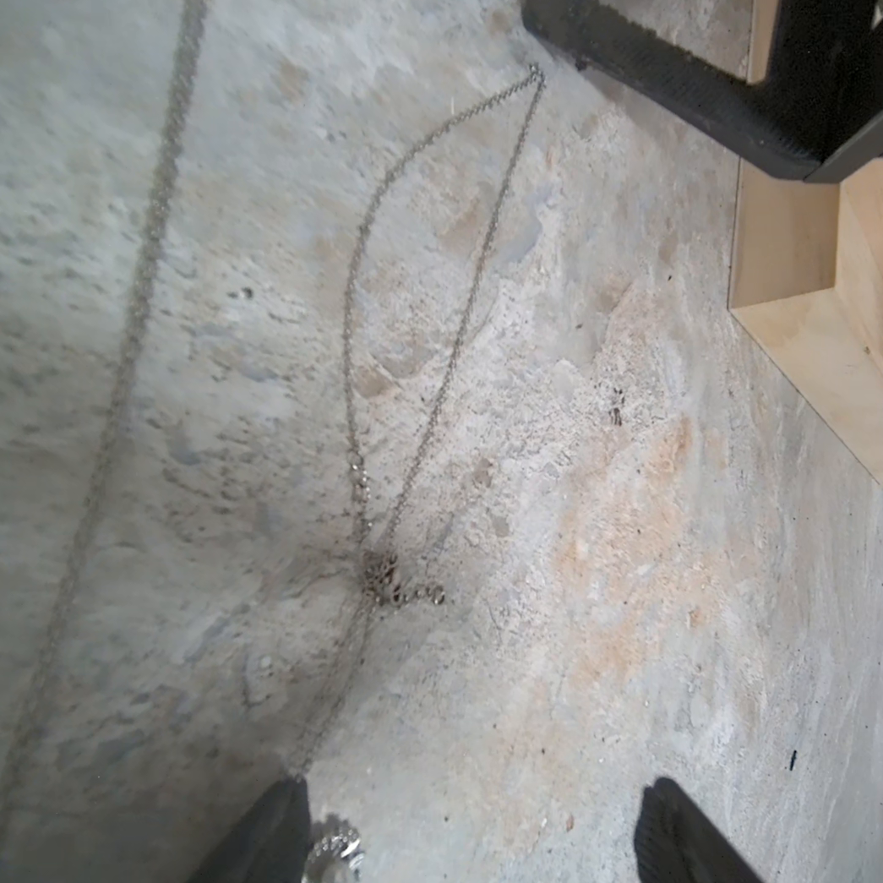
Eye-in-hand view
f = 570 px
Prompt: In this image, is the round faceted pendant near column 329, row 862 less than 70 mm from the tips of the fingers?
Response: Yes.

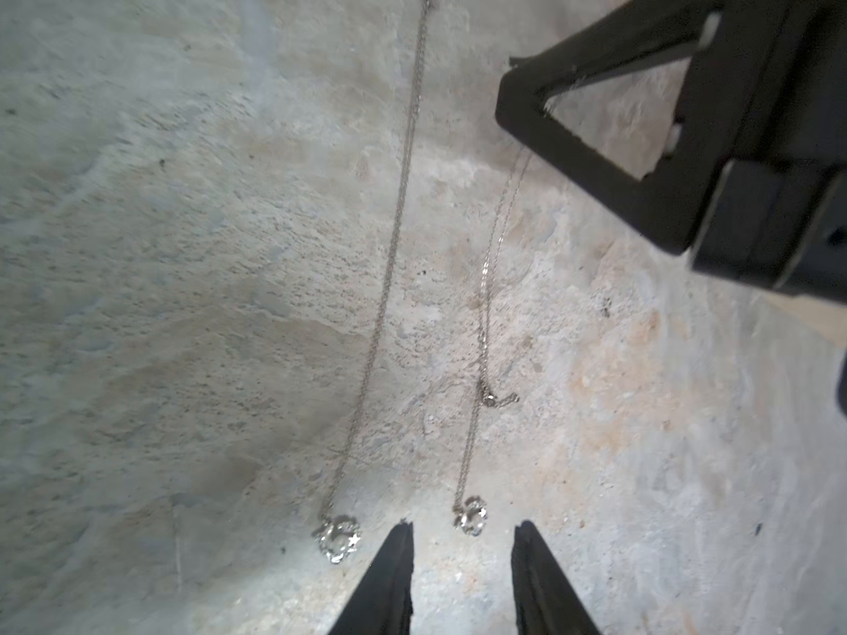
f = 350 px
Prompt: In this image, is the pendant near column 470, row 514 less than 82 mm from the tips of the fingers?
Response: Yes.

